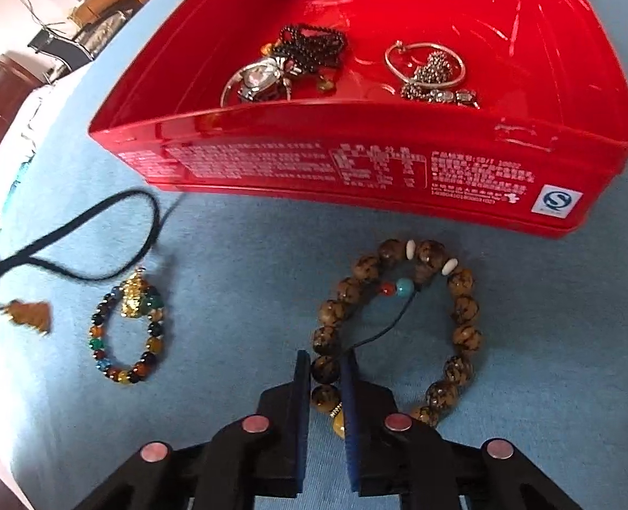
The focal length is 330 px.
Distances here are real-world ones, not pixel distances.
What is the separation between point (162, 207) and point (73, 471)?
0.196 meters

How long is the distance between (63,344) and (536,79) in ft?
1.166

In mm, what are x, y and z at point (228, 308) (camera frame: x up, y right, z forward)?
(-25, -40, 151)

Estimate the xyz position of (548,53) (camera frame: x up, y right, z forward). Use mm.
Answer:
(131, 144, 141)

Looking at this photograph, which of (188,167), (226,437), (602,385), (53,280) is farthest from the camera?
(53,280)

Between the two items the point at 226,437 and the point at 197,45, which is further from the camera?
the point at 197,45

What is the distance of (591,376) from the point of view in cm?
9.1

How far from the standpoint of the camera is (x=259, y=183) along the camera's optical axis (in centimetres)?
15.2

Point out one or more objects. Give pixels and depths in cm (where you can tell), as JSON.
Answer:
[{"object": "watch", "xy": [257, 80], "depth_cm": 17.6}, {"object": "brown bead bracelet", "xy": [460, 312]}]

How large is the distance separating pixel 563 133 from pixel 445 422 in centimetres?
10.5

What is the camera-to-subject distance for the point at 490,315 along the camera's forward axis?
0.115 meters

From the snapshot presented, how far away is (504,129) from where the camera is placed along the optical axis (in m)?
0.074

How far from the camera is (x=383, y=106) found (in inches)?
3.29

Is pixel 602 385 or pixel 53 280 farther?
pixel 53 280

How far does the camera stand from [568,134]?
6.5 cm

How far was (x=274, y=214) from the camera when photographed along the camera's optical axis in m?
0.161

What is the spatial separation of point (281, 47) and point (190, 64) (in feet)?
0.242

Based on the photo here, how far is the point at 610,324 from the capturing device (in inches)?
3.72
